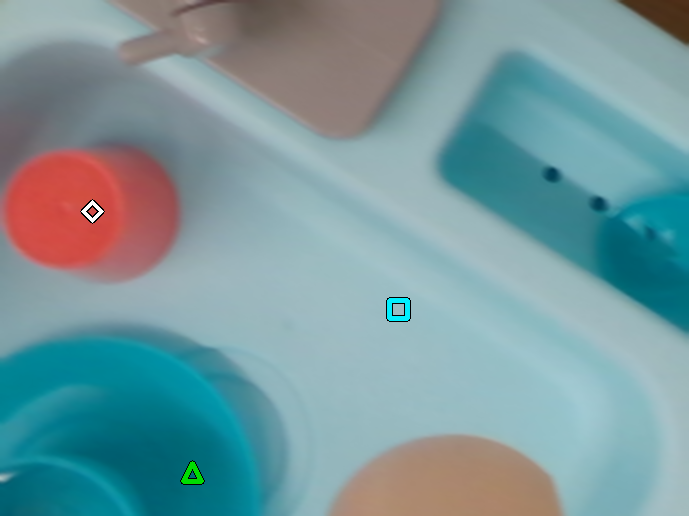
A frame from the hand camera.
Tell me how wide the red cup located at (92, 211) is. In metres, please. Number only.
0.034
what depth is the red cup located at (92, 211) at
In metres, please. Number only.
0.372
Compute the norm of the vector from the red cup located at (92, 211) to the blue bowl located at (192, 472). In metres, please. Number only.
0.088
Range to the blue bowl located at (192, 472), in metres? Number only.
0.409
